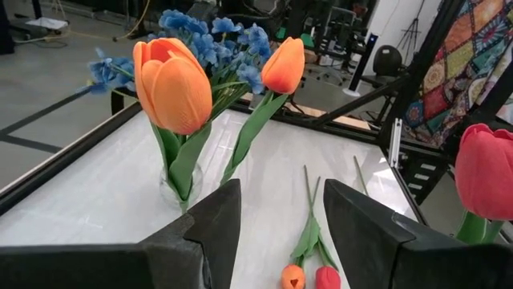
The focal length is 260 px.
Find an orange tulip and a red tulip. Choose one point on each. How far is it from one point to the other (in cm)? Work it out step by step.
Orange tulip: pixel (171, 80), depth ≈ 10.5 cm
Red tulip: pixel (485, 155), depth ≈ 11.9 cm
Difference across the image ≈ 14.3 cm
Depth difference = 11.9 − 10.5 = 1.4 cm
Total distance = √(difference across the image² + depth difference²) = √(14.3² + 1.4²) = 14.4 cm
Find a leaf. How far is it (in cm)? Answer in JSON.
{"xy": [182, 165], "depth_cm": 16.6}
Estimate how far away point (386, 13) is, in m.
4.072
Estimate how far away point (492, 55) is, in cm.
252.4
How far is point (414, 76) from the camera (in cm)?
72.9
